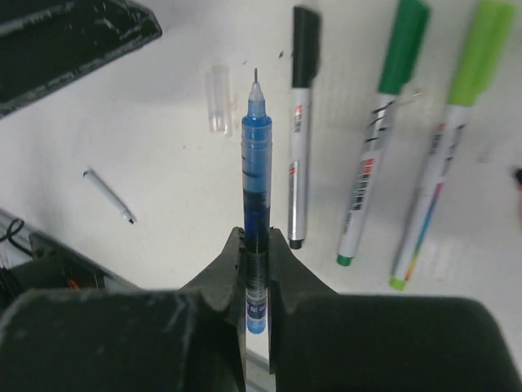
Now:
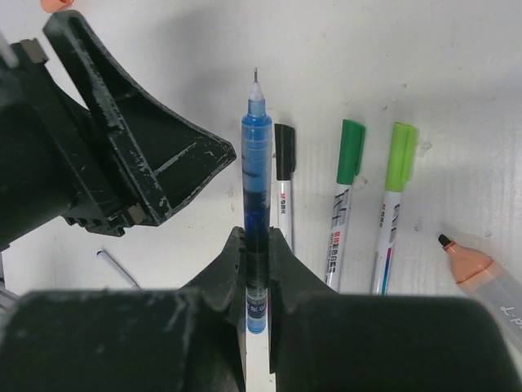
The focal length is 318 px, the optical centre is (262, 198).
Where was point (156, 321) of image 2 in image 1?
on the gripper
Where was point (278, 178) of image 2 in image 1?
[293, 84]
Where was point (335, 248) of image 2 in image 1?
[365, 180]
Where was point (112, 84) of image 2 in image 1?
moved
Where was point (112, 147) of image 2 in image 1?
moved
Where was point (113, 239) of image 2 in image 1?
[99, 158]
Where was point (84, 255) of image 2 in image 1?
[70, 175]
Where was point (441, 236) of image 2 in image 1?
[519, 171]
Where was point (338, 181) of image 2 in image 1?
[379, 90]
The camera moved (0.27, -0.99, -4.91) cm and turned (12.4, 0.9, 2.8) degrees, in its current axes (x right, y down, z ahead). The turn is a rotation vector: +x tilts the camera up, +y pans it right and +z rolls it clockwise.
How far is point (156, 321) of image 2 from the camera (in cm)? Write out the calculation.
In image 1: it moves with the camera, so can't triangulate
Estimated depth: about 3.2 cm
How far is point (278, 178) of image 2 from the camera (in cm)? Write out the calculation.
In image 1: (293, 84)
Lens distortion: small
Without the rotation = (293, 84) rotated by (-12.4, -0.9, -2.8) degrees = (283, 156)
Parallax in y = 156 - 178 = -22 px
Pixels from centre = 156 - 198 = -42 px
Depth = (focal length * move down - pixels from centre * move ahead) / parallax = (318 * (-0.99) - (-42) * (-4.91)) / (-22) = (-314.82 - 206.22) / (-22) = -521.04 / (-22) = 23.7 cm
